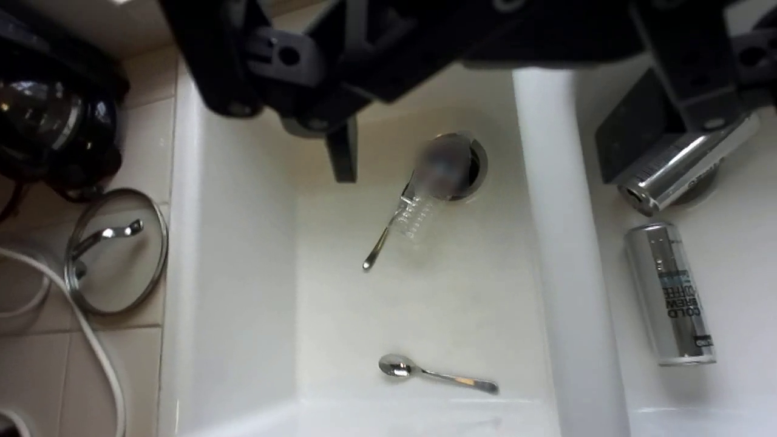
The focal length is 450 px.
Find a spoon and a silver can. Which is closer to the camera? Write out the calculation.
Spoon: pixel (397, 366), depth ≈ 33.6 cm
Silver can: pixel (670, 301), depth ≈ 26.5 cm
Comparison: 26.5 < 33.6
Answer: silver can
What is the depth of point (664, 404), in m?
0.273
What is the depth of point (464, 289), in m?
0.330
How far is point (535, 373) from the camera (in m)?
0.303
